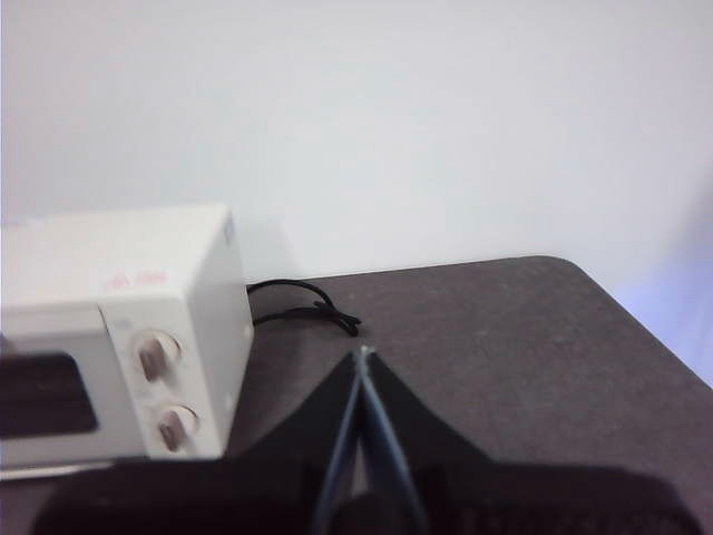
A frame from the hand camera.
**Question:** Depth check: which is nearer the camera, the surface at (504,332) or the surface at (248,420)?
**Answer:** the surface at (248,420)

**Question:** Depth check: which is nearer the camera, the surface at (537,448) or the surface at (431,342)?
**Answer:** the surface at (537,448)

**Question:** Depth check: which is nearer the camera, the surface at (135,301) or the surface at (15,474)?
**Answer:** the surface at (135,301)

**Question:** From the camera's point of view, is the surface at (241,412) more than 100 centimeters away? Yes or no?
**Answer:** no

